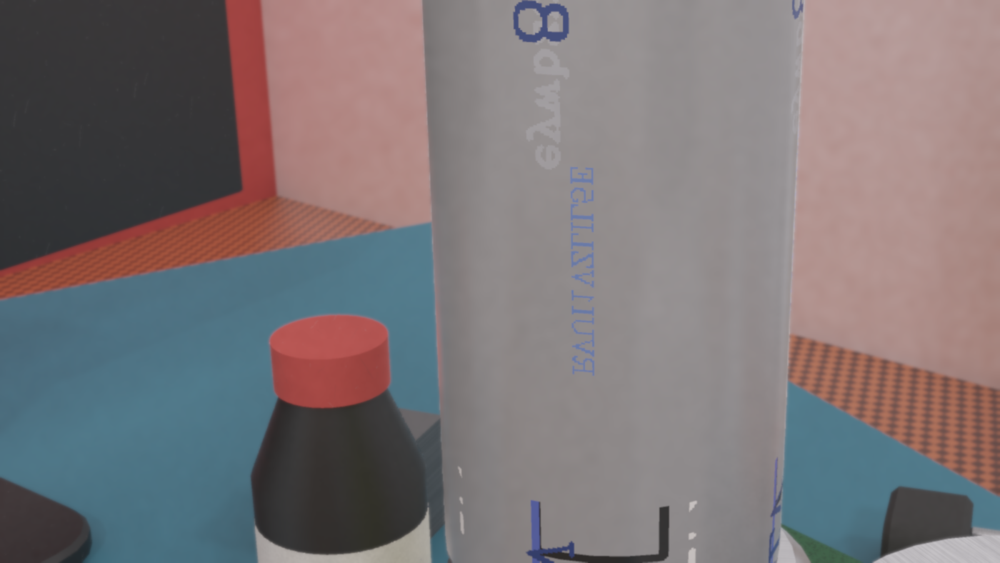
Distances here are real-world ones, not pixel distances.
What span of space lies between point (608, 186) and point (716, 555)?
0.073 m

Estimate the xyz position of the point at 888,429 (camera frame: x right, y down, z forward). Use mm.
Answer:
(728, 277, 2699)

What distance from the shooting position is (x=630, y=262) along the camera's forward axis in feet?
0.762

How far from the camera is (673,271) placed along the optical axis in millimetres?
234

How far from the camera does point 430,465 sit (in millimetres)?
505

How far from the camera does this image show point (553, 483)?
0.249m

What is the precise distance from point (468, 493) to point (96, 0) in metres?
0.360

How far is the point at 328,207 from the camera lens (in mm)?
4119

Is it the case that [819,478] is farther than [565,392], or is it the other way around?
[819,478]

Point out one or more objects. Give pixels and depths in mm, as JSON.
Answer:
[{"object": "bottle", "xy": [338, 452], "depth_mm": 358}]

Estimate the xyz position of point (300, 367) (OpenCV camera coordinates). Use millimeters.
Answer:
(-49, 21, 354)

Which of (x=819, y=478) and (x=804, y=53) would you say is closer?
(x=819, y=478)

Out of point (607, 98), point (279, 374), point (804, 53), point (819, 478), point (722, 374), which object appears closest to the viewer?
point (607, 98)

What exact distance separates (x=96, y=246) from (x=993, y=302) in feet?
7.517

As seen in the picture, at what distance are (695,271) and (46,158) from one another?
37.9 cm

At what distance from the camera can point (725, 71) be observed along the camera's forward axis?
226mm

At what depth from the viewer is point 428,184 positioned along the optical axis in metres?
3.811

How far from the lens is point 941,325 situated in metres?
2.897
